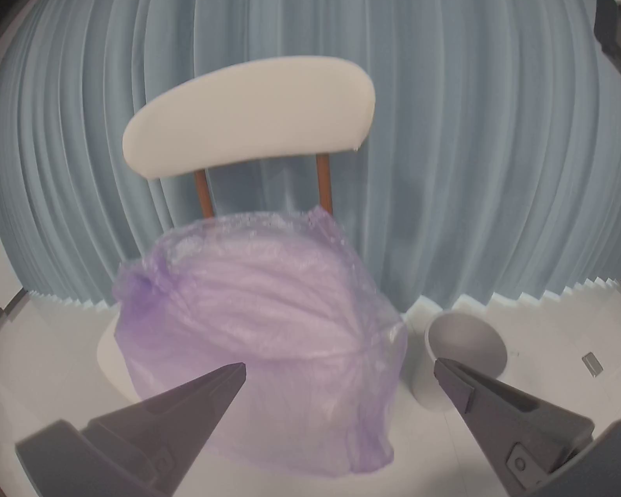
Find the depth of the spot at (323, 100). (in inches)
about 11.1 in
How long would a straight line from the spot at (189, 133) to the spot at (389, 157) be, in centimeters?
about 47.4 cm
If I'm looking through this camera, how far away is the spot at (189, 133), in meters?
about 0.342 m
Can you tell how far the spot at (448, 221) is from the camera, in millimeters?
about 584 mm
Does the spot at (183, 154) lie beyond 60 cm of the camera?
no
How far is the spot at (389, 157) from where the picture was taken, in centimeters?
about 49.8 cm
